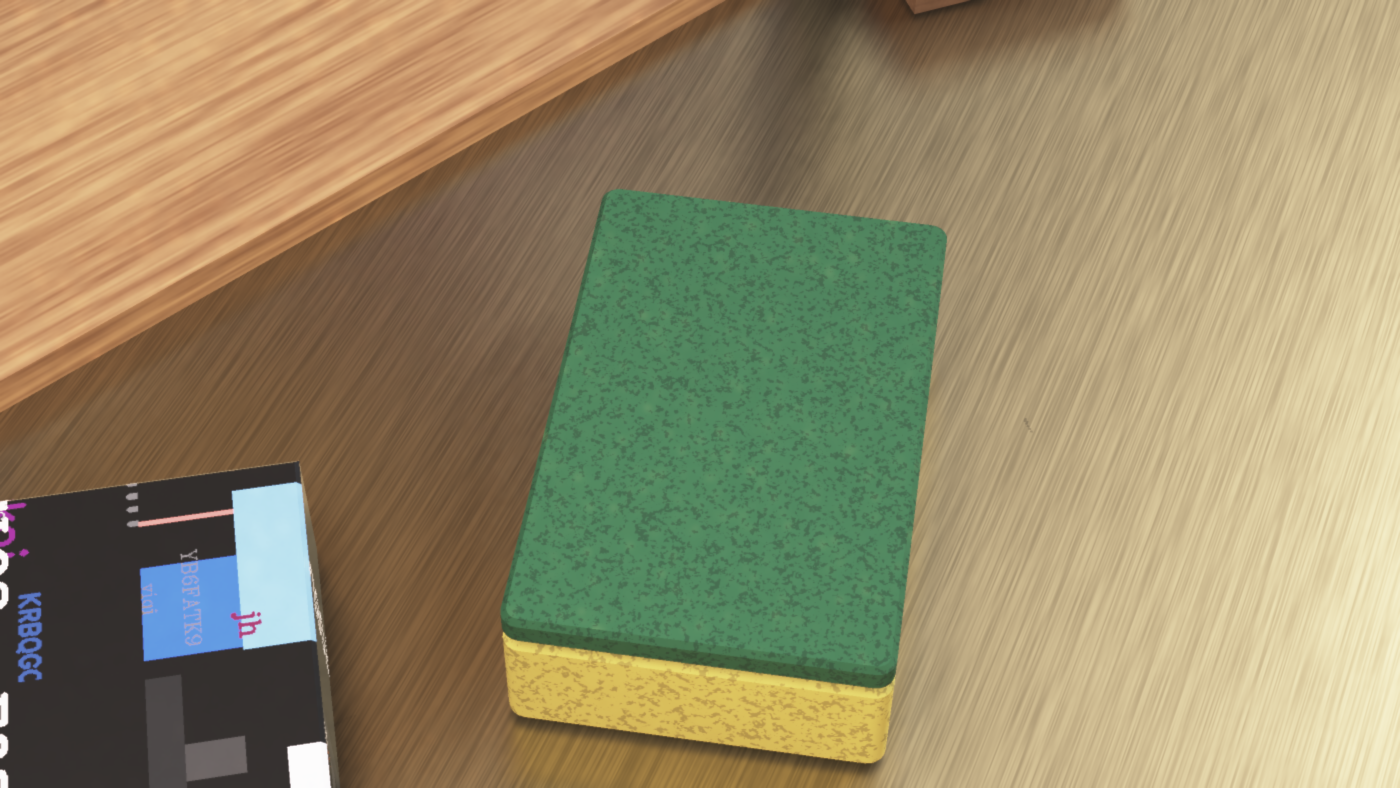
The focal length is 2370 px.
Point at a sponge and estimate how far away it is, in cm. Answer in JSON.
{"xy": [729, 478], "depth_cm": 40.4}
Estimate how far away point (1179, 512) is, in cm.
43.8
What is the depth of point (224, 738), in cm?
37.4
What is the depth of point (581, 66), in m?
0.507
